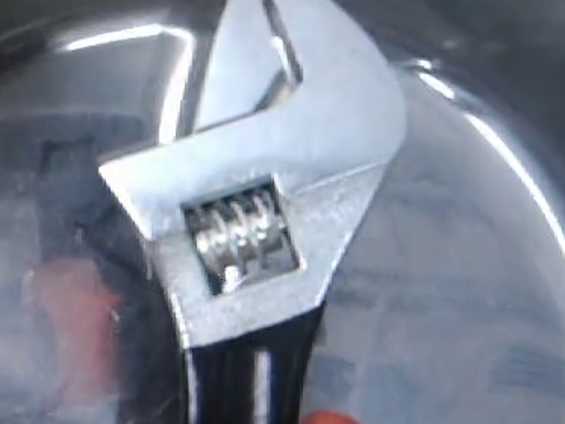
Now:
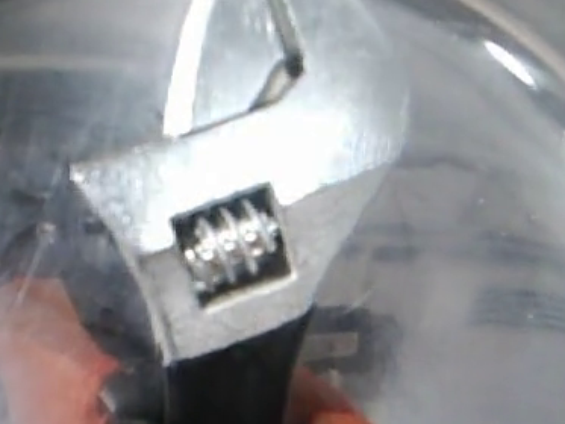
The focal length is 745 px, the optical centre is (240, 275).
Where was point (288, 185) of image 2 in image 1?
moved
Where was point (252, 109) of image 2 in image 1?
moved
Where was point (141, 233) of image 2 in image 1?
moved
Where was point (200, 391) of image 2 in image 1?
moved
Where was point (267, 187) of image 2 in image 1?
moved
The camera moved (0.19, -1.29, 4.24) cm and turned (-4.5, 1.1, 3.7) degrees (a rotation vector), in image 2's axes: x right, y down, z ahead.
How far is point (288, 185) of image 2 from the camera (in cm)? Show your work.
Match in image 1: it moved, so can't triangulate
Depth by eye ≈ 10.3 cm
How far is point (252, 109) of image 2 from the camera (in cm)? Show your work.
Match in image 1: it moved, so can't triangulate
Depth by eye ≈ 10.1 cm
